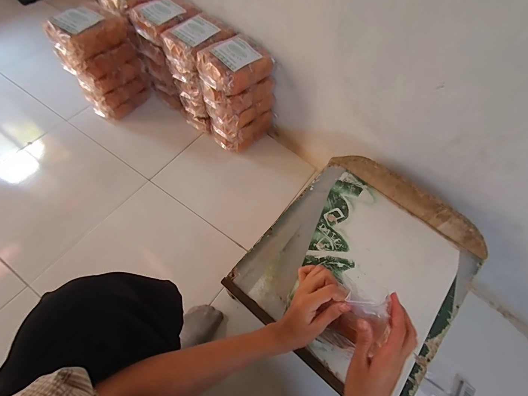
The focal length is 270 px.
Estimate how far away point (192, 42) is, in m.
0.69
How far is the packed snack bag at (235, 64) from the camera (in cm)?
69.8
